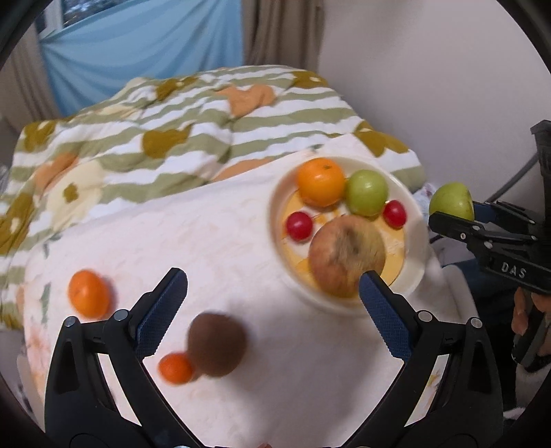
What's the range from the camera to point <430, 276>?
Approximately 20.4 centimetres
Tell me whether point <385, 66> is closer to the camera than point <307, 374>.
Nope
which one is more distant point <161, 44> or point <402, 328>
Point <161, 44>
what depth is point <278, 343> at
Approximately 17.5 centimetres
Estimate, in the real 3D scene, the distance from point <307, 374> to point <278, 343>.
Approximately 4.4 centimetres
